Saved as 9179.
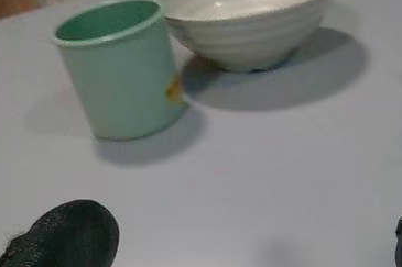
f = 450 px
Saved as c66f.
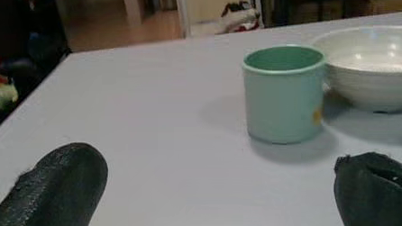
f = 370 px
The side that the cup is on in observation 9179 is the left.
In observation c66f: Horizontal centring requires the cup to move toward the left.
